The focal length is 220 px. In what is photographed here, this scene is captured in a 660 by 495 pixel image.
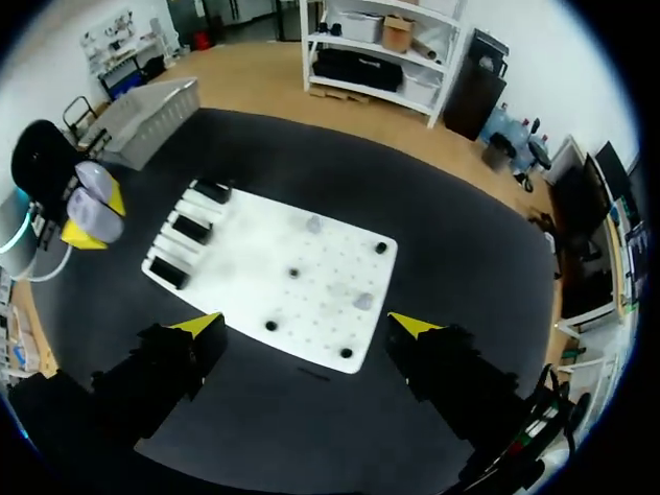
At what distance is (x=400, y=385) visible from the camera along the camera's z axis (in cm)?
20.2

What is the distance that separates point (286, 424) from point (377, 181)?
1.081 feet

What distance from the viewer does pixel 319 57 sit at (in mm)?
1372

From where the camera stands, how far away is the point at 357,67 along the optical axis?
1.371 meters

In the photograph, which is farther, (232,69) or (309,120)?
(232,69)

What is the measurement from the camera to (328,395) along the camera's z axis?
0.639 ft

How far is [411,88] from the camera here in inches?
51.97

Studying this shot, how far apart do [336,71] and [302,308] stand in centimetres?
196.2

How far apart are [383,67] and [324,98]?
23.74 inches

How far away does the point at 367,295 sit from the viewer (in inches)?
7.97

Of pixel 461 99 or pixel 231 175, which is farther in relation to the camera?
pixel 461 99

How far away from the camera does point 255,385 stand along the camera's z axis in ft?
0.628

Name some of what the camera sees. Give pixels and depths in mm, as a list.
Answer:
- white board (257,258): 239 mm
- lavender earbud (362,301): 199 mm

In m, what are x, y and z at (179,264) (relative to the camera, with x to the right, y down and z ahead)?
(-0.185, 0.023, 0.226)

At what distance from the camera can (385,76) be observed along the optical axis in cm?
135.8

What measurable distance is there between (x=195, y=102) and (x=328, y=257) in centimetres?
46.0

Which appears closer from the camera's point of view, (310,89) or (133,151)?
(133,151)

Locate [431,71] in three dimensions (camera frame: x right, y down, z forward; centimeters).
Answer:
(90.7, -147.2, 128.1)
